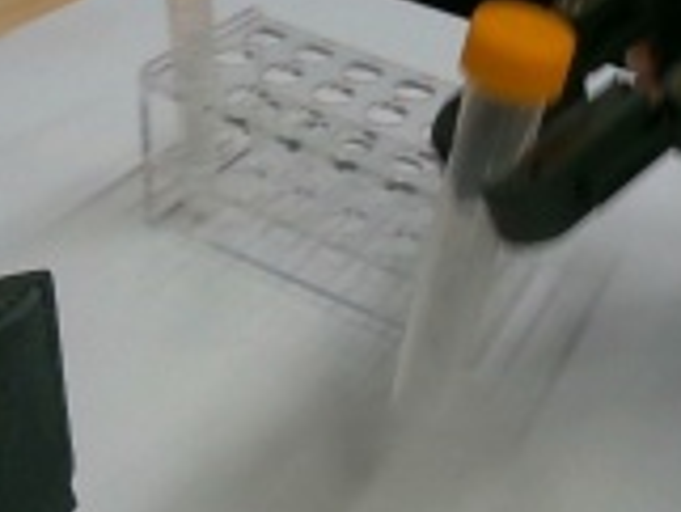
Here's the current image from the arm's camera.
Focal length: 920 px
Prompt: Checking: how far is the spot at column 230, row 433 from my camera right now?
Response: 0.318m

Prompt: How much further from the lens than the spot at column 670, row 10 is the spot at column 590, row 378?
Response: 0.132m

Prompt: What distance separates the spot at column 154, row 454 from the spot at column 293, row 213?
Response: 0.111m

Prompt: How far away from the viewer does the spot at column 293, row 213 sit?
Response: 0.369m

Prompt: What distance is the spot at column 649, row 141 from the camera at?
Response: 0.192m

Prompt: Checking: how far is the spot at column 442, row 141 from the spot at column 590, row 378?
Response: 0.179m

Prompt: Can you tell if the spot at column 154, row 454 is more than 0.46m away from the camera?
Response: no

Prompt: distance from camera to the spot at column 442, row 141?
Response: 0.206m

